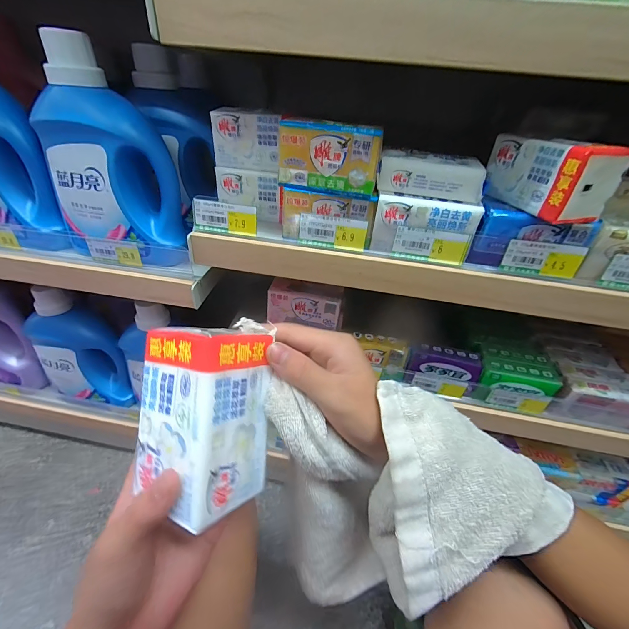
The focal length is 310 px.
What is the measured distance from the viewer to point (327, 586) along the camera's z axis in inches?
10.86

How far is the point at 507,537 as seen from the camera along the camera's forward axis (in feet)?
0.66

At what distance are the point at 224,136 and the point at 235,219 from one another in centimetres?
11.1

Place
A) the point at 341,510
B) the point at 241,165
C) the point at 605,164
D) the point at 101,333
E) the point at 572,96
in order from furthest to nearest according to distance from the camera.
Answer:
the point at 101,333 → the point at 572,96 → the point at 241,165 → the point at 605,164 → the point at 341,510

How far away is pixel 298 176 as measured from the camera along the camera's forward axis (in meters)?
0.34

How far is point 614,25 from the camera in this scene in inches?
8.43

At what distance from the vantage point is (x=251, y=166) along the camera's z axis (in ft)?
1.31

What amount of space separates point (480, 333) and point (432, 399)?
1.251 ft

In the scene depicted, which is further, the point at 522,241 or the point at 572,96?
the point at 572,96

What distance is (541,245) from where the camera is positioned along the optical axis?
340 mm

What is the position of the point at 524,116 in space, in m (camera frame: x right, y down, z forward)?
(0.331, -0.314, 0.489)

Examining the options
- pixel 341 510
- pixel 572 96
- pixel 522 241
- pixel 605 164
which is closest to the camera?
pixel 341 510

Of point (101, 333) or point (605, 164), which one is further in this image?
point (101, 333)

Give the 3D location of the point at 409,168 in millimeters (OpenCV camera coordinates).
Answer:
(103, -161, 336)

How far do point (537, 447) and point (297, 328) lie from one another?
0.61 meters

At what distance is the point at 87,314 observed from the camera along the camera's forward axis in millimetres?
638

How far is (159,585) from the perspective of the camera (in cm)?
19.9

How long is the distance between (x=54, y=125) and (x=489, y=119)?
66.2cm

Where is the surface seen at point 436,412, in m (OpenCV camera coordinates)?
(0.086, 0.069, 0.223)

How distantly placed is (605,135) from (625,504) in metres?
0.66

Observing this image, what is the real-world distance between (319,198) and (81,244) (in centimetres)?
37.8

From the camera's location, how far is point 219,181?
410mm

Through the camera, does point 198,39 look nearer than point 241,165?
Yes
